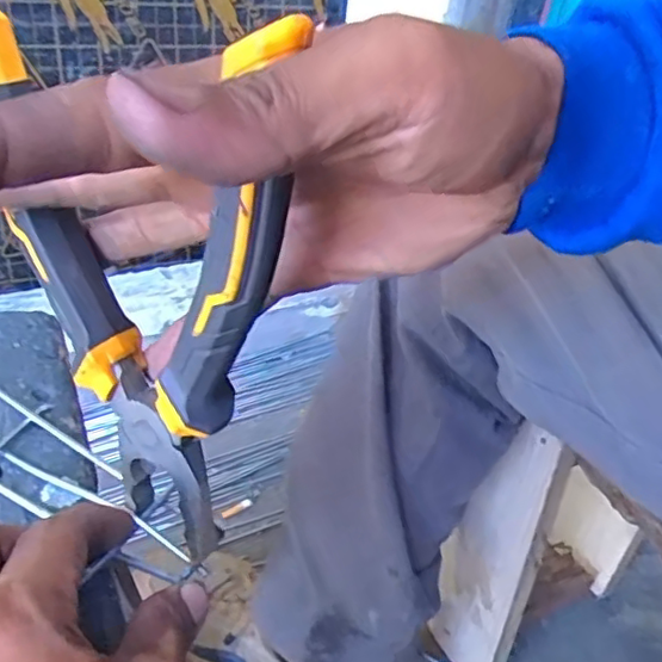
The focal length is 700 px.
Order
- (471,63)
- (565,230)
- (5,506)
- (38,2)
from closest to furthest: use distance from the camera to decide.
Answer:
(471,63), (565,230), (5,506), (38,2)

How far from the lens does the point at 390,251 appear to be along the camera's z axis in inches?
8.55

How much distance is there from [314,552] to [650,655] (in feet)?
1.352

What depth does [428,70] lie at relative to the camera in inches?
5.79

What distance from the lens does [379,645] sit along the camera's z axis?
49.5 centimetres

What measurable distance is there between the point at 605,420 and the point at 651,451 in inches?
0.94

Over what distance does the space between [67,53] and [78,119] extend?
842mm

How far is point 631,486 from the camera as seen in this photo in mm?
325

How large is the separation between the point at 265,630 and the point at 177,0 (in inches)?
30.93

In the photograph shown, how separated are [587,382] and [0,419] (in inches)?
10.50

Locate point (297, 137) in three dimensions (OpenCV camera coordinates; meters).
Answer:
(-0.007, -0.038, 0.139)

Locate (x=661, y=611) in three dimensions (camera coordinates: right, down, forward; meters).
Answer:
(0.340, 0.289, 0.722)

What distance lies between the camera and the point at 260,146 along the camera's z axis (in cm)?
13.5

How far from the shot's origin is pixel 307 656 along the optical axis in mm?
523

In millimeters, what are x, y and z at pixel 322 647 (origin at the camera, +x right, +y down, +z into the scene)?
(-6, 237, 515)

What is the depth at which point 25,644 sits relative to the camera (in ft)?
0.556

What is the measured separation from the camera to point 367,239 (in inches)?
8.46

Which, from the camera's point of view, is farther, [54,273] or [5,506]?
[5,506]

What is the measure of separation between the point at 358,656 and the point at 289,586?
0.072m

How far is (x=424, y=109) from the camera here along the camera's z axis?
15.0 cm

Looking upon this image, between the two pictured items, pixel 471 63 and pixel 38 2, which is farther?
pixel 38 2

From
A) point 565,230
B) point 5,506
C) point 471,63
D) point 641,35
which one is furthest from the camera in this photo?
point 5,506
